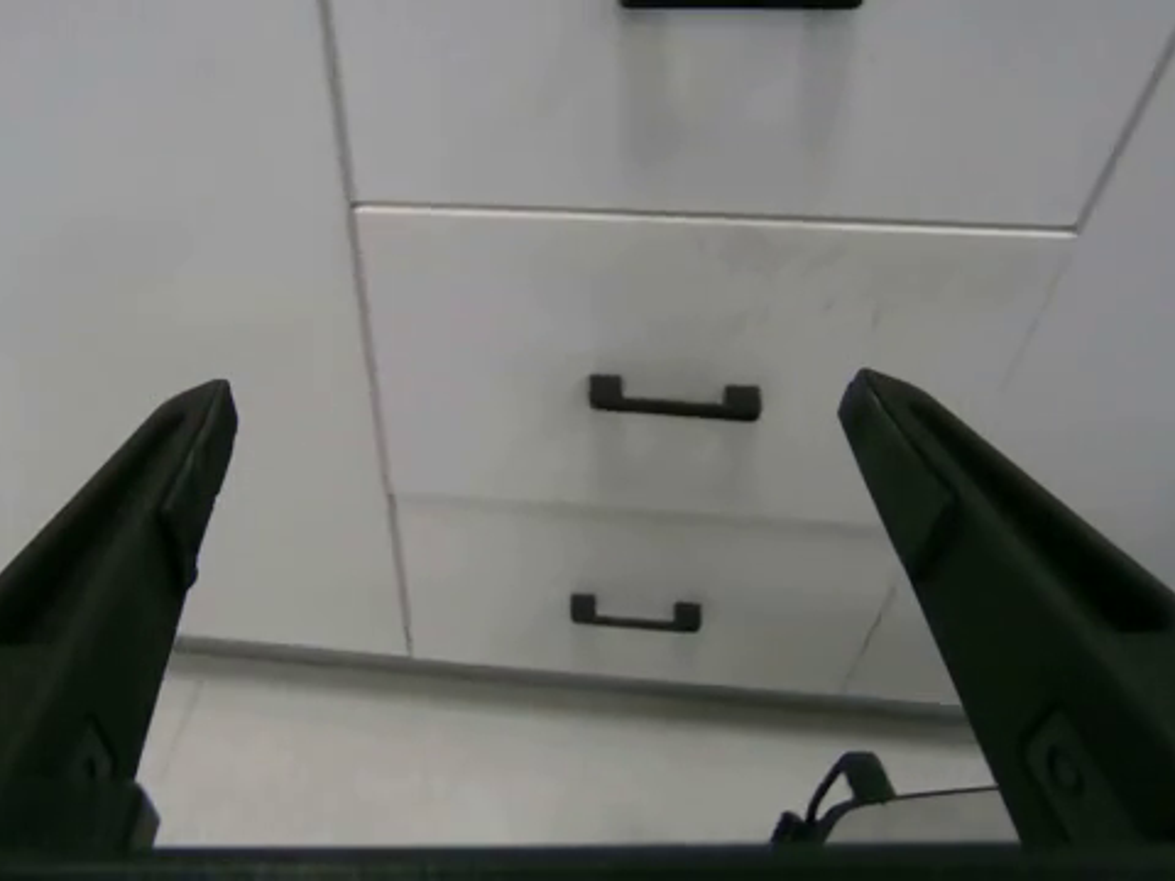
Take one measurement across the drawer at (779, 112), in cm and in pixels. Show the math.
True size: about 38.1 cm
Endpoints: (346, 112), (1132, 112)
Apparent size = 1132 - 346 = 786 px
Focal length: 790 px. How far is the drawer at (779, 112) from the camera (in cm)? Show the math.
Depth = focal length * true size / apparent size = 790 * 38.1 / 786 = 38.3 cm
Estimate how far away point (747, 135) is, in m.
0.39
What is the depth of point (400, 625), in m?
0.70
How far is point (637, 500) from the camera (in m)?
0.56
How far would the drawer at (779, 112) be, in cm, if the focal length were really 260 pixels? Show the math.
Depth = focal length * true size / apparent size = 260 * 38.1 / 786 = 12.6 cm
